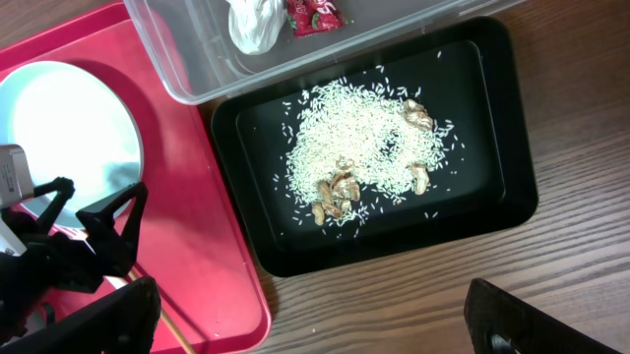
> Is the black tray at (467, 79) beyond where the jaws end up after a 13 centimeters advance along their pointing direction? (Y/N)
Y
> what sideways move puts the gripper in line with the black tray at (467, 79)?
14.5 centimeters right
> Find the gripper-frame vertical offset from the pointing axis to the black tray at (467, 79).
3.0 centimeters up
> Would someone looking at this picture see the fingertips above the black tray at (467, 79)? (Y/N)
N
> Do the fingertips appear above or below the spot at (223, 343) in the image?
above
